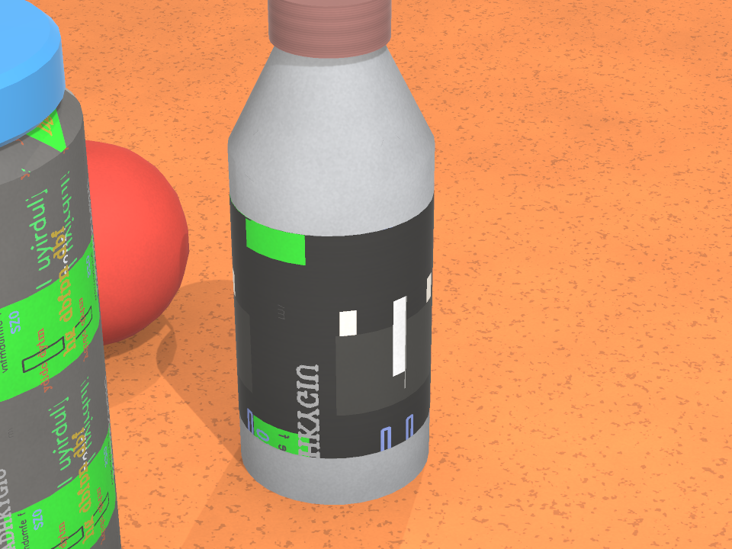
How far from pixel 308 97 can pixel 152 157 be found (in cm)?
24.6

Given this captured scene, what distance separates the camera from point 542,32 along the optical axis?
760mm

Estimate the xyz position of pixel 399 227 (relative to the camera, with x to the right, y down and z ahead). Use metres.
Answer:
(0.008, -0.012, 0.422)

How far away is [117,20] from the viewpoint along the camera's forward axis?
77.4 cm

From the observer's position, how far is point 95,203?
19.39 inches

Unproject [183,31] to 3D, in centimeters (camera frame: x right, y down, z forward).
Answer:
(-8.1, -10.8, 76.2)

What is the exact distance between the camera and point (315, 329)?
429 millimetres

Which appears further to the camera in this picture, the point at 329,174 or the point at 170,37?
the point at 170,37

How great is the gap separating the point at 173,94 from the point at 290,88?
296mm

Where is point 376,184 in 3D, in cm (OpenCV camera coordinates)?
(0.2, -2.2, 41.3)

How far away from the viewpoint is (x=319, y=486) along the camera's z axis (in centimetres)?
45.3

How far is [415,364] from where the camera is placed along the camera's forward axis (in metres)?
0.45

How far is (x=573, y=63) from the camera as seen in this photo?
0.73 meters

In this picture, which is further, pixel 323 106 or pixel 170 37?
pixel 170 37

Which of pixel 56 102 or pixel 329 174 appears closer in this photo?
pixel 56 102

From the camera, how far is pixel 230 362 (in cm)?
51.8

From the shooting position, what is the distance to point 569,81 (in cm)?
71.0

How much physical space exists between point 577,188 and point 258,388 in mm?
212

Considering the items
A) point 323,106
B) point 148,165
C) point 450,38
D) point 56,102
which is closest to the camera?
point 56,102

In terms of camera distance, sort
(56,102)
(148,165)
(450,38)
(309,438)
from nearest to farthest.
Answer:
1. (56,102)
2. (309,438)
3. (148,165)
4. (450,38)

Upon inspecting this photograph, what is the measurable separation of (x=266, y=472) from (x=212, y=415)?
40 millimetres

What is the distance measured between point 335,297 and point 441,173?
216 millimetres

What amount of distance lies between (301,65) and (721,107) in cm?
31.9
